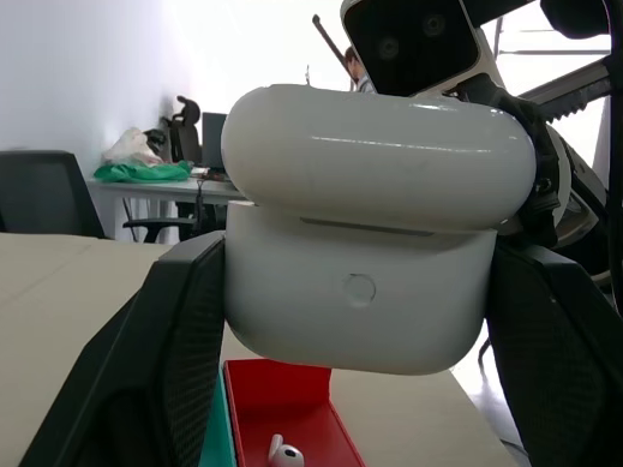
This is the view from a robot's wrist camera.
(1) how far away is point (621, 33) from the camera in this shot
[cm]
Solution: The camera is 14.8 cm from point (621, 33).
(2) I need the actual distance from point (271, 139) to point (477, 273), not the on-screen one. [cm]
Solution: Straight line: 4.4 cm.
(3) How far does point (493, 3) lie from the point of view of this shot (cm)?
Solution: It's roughly 16.3 cm from the lens.
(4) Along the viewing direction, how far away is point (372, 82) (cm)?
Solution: 18.4 cm or so.
